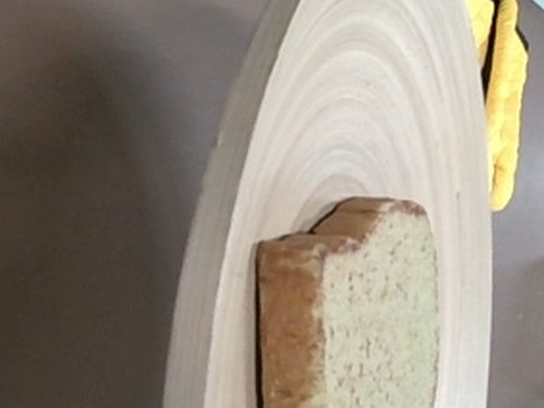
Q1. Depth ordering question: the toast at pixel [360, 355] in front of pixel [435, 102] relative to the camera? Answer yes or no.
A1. Yes

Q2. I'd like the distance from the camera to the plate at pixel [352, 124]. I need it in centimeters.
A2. 26.5 cm

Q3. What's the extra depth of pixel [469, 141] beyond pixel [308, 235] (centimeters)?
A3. 12.7 cm

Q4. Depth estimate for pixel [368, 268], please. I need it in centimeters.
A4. 24.5 cm

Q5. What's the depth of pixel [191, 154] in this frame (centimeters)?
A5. 38.2 cm

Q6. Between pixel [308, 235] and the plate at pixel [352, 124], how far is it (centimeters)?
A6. 5.8 cm

